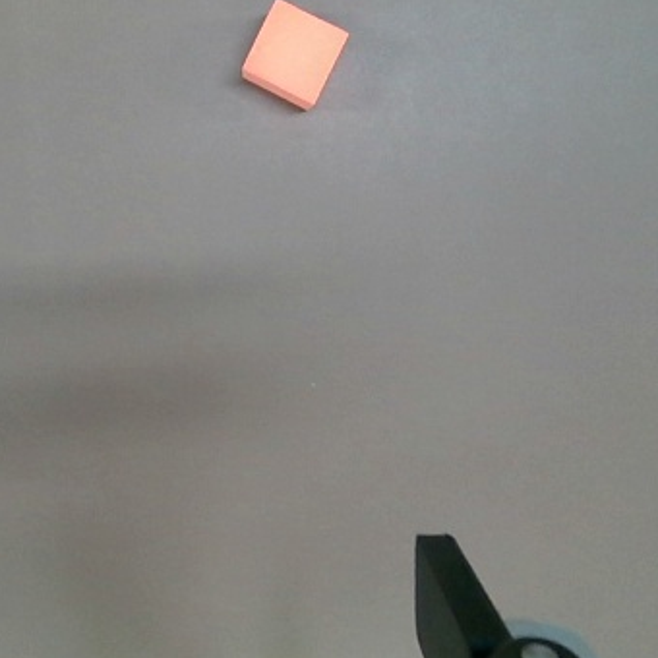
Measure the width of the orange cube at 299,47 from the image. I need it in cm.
Best guess: 6.0 cm.
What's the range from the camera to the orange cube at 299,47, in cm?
About 56.6 cm.
